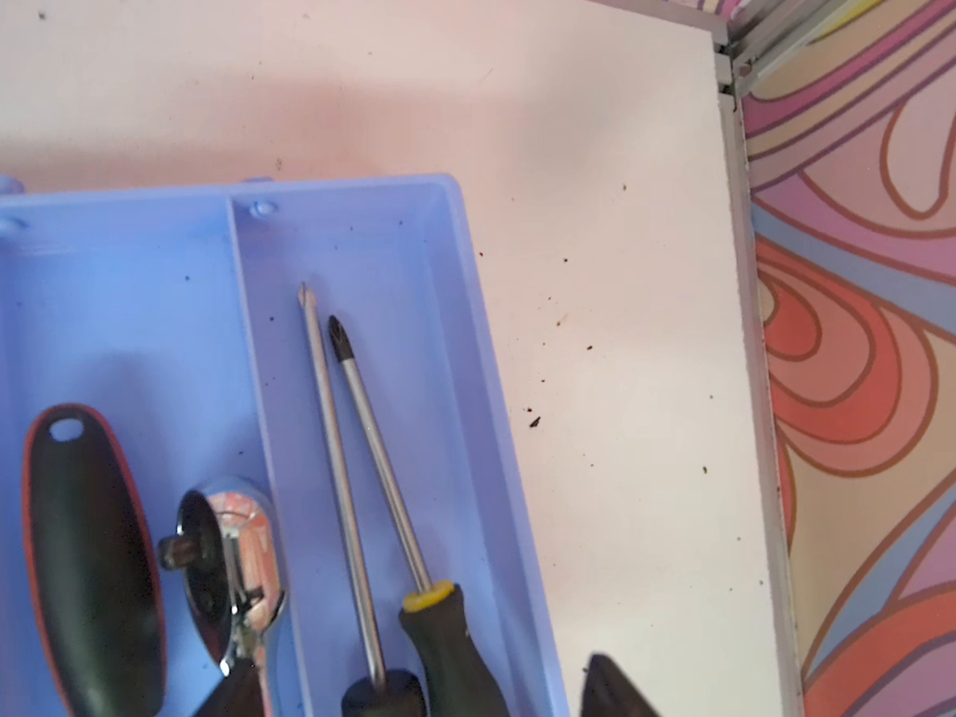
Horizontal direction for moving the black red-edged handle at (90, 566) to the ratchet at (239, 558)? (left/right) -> Right.
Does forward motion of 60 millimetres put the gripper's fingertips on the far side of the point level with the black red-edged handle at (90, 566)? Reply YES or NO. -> YES.
